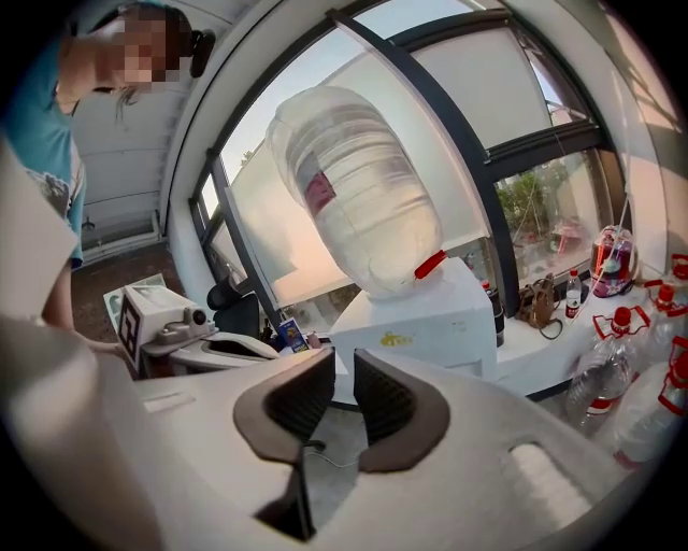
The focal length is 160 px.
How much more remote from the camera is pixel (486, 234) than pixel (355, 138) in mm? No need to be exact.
344 mm

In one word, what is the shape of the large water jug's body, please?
Cylindrical

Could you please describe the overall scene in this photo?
This is a fisheye view of a bright room with large dark-framed windows and pale blinds. A big clear water jug sits upside down on a white unit, with plastic bottles on the right and a person in a blue top on the left. Two dark gripper jaws are visible in the foreground.

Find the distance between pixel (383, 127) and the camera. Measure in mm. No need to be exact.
240 mm

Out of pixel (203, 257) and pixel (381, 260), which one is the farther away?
pixel (203, 257)

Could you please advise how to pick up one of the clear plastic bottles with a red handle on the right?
Lift it gently by its red handle.

